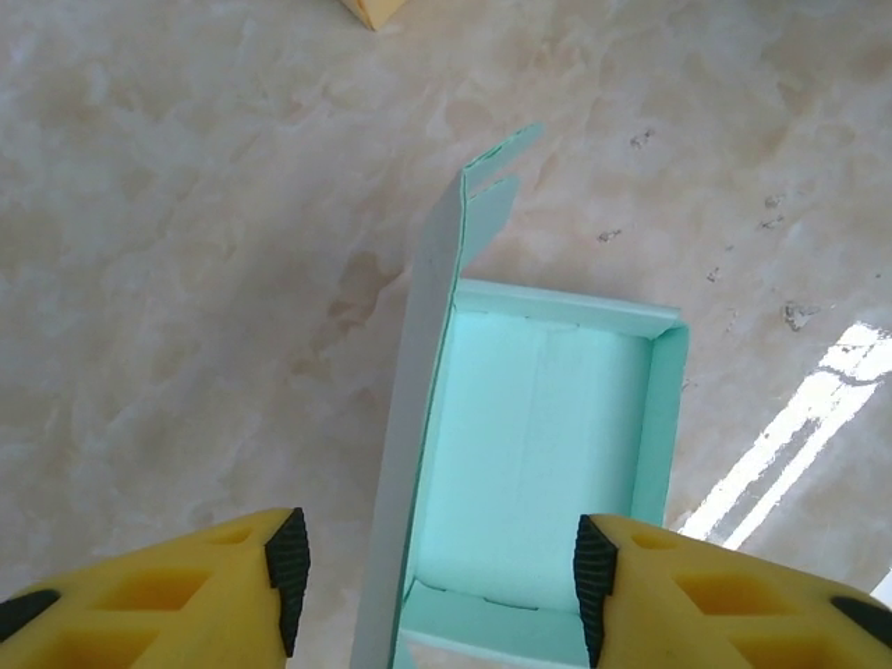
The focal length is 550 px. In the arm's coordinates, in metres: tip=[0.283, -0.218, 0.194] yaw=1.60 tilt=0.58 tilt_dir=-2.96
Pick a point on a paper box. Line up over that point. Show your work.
Paper box: pixel (534, 410)
Where the gripper would land: (476, 451)
Offset right in the image ≈ 0.029 m
Offset up in the image ≈ 0.020 m
Image right, in the arm's axes = (cos(yaw), sin(yaw)) = (cos(1.60), sin(1.60)) = (-0.029, 1.000)
Image up, in the arm's axes = (-sin(yaw), cos(yaw)) = (-1.000, -0.029)
Move = offset right * image right + offset up * image up = 0.029 * (-0.029, 1.000) + 0.020 * (-1.000, -0.029) = (-0.021, 0.028) m
New position = tip + move = (0.283, -0.218) + (-0.021, 0.028) = (0.262, -0.190) m
Distance to move = sqrt((-0.021)^2 + 0.028^2) = 0.035 m
Already lined up (within 0.02 m)? 0.035 >= 0.02, so no
